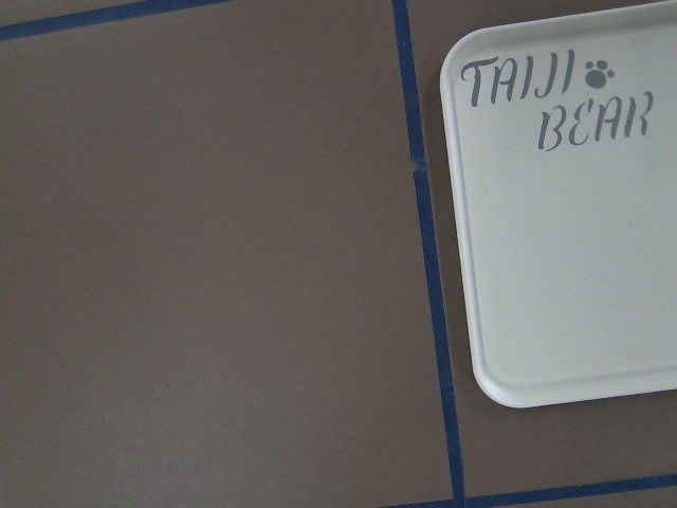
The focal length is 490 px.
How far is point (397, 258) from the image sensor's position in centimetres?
36.1

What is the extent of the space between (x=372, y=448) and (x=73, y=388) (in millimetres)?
238

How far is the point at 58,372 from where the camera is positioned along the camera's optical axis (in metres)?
0.383

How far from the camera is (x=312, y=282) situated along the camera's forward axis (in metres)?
0.366

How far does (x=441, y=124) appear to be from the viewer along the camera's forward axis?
1.141 ft

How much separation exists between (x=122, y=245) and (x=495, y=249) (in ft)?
0.906

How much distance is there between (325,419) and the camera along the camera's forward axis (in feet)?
1.239

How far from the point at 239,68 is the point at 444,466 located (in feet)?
1.091

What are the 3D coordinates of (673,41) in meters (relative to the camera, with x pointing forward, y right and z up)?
(0.333, 0.228, 0.147)

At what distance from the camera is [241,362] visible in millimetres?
376

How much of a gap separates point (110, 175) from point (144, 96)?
63mm

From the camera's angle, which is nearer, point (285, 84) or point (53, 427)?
point (285, 84)

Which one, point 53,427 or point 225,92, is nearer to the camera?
point 225,92

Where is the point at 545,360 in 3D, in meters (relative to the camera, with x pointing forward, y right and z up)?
(0.363, 0.152, -0.076)

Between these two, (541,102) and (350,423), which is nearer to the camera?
(541,102)

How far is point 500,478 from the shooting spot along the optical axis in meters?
0.376

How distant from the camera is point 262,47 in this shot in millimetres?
347

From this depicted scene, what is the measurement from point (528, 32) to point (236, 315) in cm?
28.8

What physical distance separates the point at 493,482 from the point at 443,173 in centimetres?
23.8

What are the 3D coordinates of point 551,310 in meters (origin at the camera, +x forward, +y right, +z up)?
(0.359, 0.155, -0.039)

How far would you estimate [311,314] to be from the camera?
0.369 meters
